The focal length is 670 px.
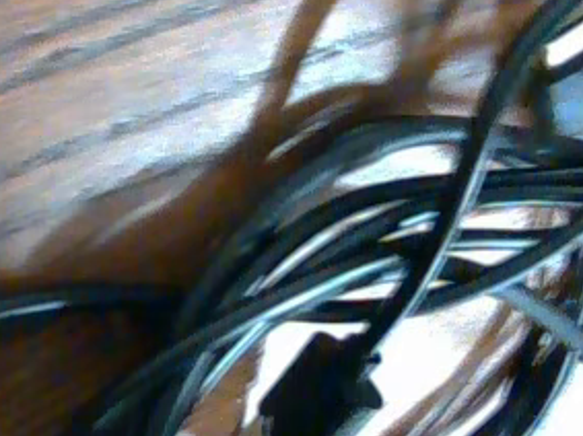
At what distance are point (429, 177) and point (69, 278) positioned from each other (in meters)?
0.057

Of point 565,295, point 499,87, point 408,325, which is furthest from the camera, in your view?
point 565,295

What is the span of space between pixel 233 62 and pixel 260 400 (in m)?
0.053

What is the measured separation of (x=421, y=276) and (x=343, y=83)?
31mm

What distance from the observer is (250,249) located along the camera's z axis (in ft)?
0.296

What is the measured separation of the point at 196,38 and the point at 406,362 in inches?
3.23

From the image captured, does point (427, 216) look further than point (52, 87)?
Yes

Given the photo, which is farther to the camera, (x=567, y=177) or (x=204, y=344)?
(x=567, y=177)

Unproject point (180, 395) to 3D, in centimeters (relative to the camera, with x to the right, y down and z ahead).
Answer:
(-1.5, 2.4, 8.7)

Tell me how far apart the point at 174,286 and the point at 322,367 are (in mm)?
28

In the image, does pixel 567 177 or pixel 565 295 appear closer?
pixel 567 177

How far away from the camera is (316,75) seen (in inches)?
3.56

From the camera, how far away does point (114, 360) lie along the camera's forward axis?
0.085 m

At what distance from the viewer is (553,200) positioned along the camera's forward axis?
0.120 m

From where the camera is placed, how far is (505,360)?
16.2 cm

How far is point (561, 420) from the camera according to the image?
206mm

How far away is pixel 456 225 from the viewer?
0.335 feet

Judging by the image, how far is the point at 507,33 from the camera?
0.115 meters

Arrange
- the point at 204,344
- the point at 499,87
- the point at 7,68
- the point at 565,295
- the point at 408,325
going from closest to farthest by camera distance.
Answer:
the point at 7,68 → the point at 204,344 → the point at 499,87 → the point at 408,325 → the point at 565,295

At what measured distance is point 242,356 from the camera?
0.099 meters

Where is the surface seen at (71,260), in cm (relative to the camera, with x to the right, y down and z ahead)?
(-2.6, 0.5, 7.6)

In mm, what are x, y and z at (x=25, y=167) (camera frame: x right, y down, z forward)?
(-28, -5, 68)
